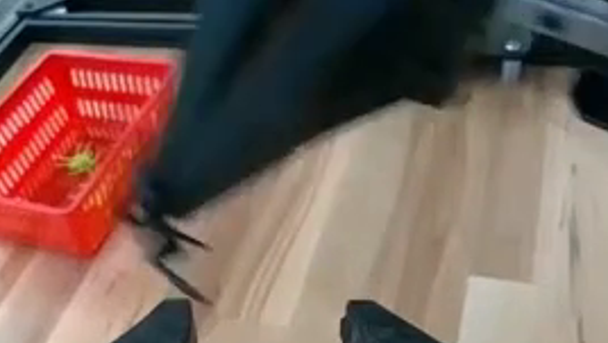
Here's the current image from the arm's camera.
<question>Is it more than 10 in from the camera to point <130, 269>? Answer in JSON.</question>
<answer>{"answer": true}</answer>
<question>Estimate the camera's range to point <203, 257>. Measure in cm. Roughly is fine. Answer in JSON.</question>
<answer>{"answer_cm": 45}</answer>
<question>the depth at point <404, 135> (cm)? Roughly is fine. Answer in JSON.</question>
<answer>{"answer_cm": 51}</answer>
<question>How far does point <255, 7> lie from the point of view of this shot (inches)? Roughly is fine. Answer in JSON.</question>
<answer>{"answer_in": 6}</answer>
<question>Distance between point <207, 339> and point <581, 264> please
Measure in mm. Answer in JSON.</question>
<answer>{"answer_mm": 208}</answer>
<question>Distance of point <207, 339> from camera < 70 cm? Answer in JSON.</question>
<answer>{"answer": true}</answer>
